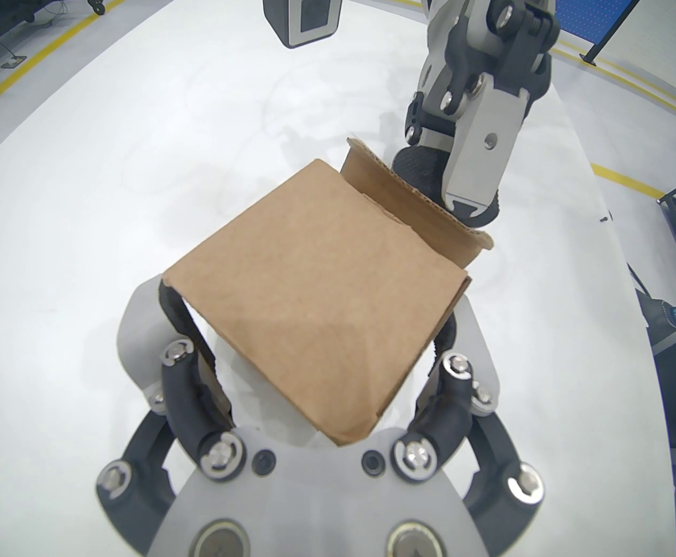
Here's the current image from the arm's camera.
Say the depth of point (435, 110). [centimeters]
14.3
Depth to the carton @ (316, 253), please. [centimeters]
9.6
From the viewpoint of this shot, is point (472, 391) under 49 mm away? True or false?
False
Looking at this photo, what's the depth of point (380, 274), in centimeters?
9.9
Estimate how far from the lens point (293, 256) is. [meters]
0.093
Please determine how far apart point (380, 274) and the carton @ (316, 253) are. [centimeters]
2.6
